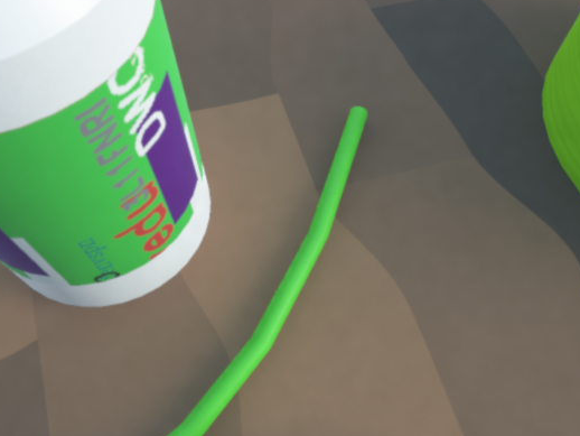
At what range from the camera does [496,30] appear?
18.6 centimetres

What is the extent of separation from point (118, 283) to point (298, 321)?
45mm

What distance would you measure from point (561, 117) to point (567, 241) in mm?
38

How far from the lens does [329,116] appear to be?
167 mm

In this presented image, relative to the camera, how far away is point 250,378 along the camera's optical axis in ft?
0.423

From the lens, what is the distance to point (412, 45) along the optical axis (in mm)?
182

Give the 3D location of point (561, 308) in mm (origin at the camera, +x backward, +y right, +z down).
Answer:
(-137, 71, 24)

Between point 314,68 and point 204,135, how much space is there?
44 millimetres

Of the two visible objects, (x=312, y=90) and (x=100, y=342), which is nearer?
(x=100, y=342)

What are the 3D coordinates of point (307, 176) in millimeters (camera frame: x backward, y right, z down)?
(-156, 5, -12)

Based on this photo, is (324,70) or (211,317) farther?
(324,70)

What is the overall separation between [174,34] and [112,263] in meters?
0.099

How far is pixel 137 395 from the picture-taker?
0.127 m

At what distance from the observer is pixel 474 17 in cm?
18.9

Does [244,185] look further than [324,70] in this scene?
No

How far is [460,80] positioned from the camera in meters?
0.175

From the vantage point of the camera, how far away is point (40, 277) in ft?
0.398
